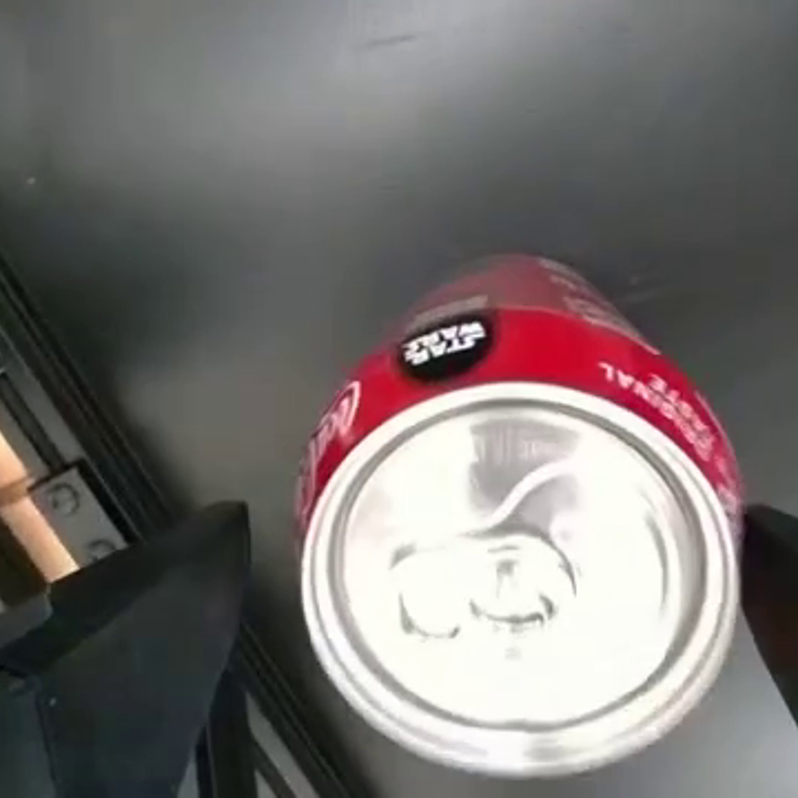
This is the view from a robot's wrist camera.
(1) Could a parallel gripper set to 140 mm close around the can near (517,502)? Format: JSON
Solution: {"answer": true}
